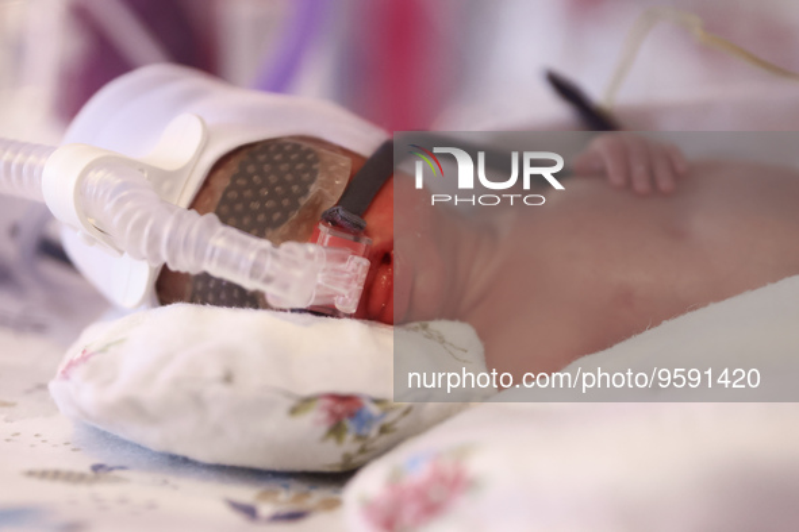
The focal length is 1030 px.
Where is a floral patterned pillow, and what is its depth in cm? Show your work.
Pixel: (257, 382)
Edge pixels: (50, 382), (492, 390)
Apparent span = sqrt((492 - 50)^2 + (390 - 382)^2) = 442 px
Physical span: about 13.0 cm
Distance = focal length * physical span / apparent span = 1030 * 13.0 / 442 = 30.3 cm
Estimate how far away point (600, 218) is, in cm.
39.2
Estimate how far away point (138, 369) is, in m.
0.300
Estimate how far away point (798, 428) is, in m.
0.281
